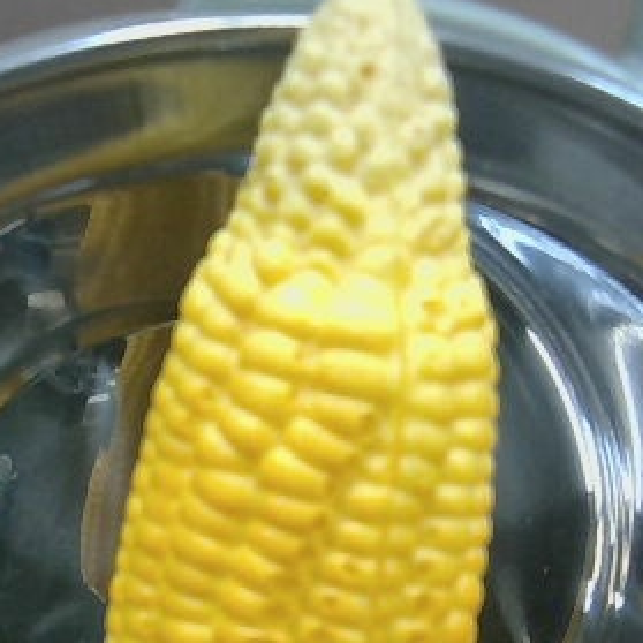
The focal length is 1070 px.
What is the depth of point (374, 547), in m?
0.113
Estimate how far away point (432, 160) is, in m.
0.115
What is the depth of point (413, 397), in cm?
11.1
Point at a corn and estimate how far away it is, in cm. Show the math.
Position in the image: (316, 554)
Endpoints: (137, 461), (492, 520)
Apparent size = sqrt((492 - 137)^2 + (520 - 461)^2) = 360 px
True size: about 4.2 cm
Distance from the camera = focal length * true size / apparent size = 1070 * 4.2 / 360 = 12.5 cm
